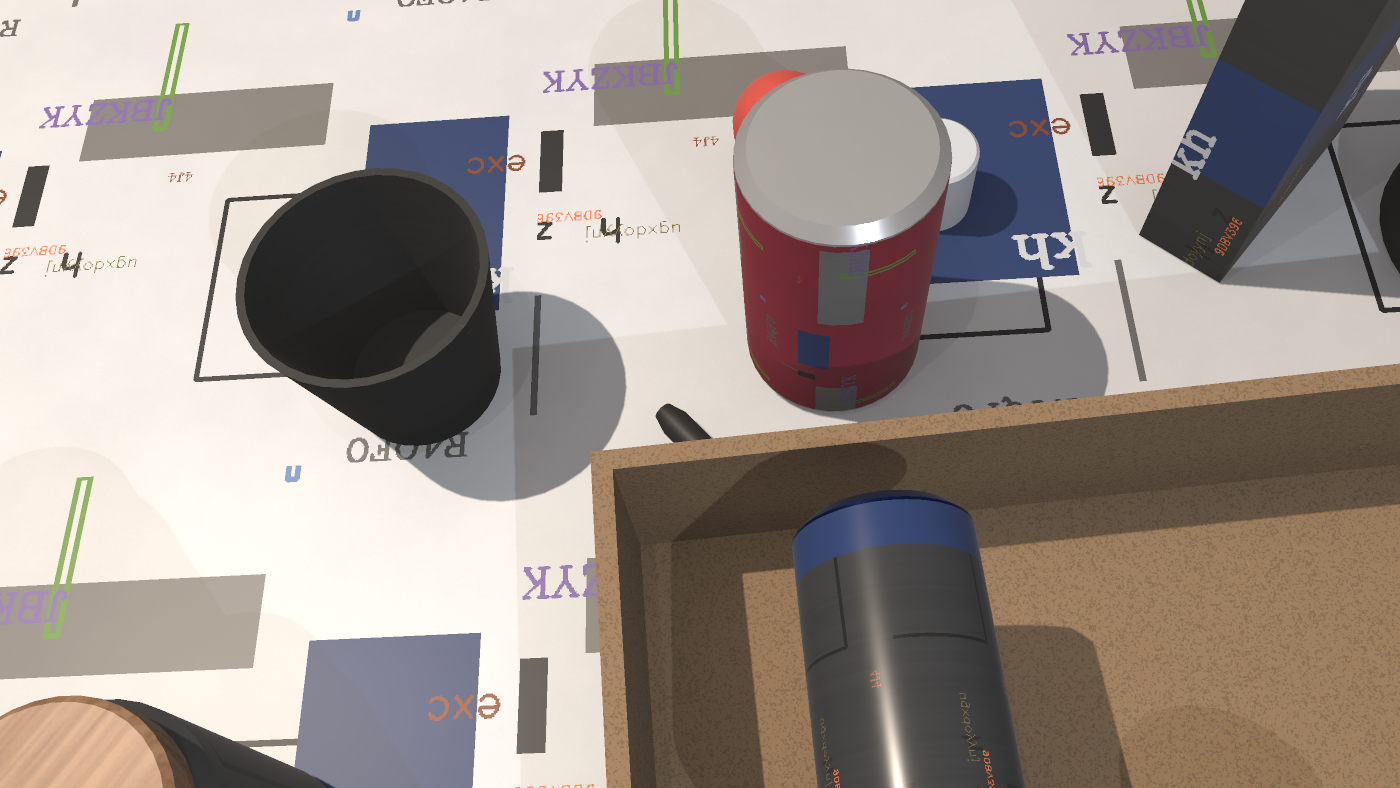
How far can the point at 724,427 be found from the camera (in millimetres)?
458

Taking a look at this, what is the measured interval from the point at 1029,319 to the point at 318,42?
1.134ft

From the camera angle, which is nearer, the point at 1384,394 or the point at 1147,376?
the point at 1384,394

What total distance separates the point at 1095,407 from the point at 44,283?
0.426m

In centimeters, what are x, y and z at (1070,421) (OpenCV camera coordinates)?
(11.4, 0.8, 36.9)

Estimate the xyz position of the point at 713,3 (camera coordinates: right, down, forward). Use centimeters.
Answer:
(0.6, -17.9, 55.2)

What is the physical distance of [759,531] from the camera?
1.424ft

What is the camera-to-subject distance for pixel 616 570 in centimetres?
35.8

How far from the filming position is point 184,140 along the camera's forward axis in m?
0.540

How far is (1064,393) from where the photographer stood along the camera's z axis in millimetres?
454

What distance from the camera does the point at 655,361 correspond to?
47.3 cm

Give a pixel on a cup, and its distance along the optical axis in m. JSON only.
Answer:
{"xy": [377, 303], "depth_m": 0.475}

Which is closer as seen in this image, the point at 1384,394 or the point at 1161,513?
the point at 1384,394

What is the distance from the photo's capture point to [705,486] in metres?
0.391

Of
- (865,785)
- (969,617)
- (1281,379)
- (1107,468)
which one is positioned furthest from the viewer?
(1107,468)

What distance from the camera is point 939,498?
335mm

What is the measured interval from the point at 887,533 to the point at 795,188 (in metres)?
0.106

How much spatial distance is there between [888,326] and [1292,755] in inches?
7.47
